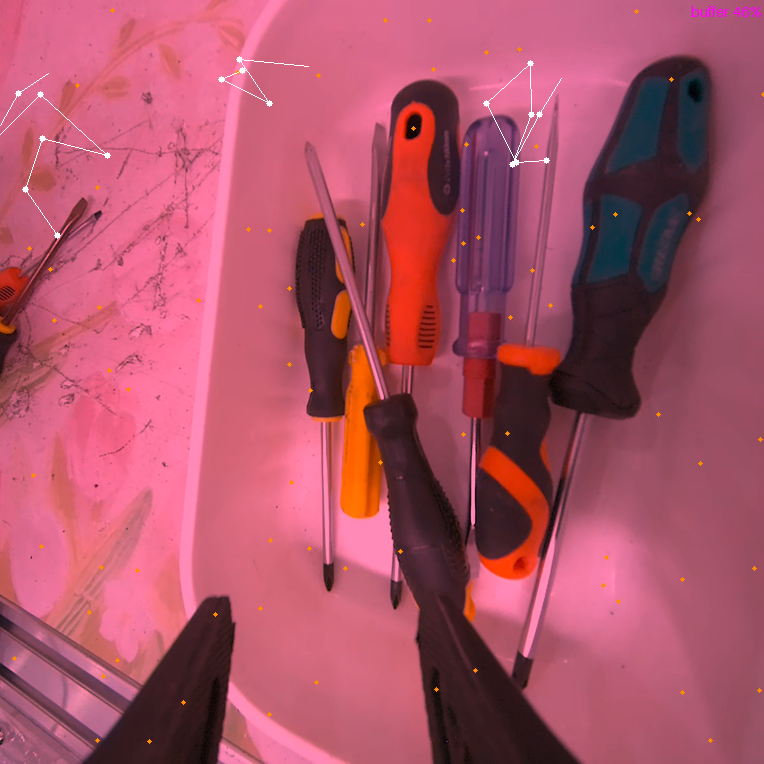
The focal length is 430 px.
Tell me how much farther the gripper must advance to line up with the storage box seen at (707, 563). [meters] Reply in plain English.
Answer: Around 0.023 metres forward.
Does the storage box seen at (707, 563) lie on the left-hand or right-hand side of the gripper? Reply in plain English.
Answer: Right, judging by the image.
